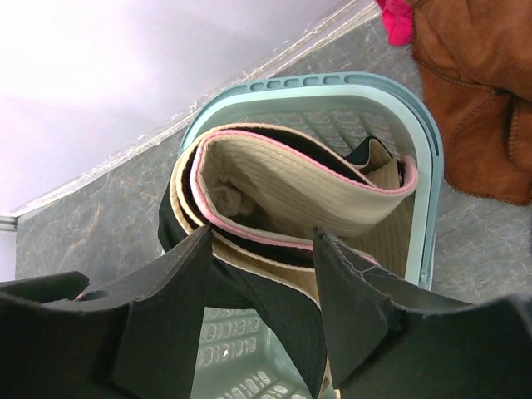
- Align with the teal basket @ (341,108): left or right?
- Right.
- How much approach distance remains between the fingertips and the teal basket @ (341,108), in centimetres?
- Approx. 10.5 centimetres.
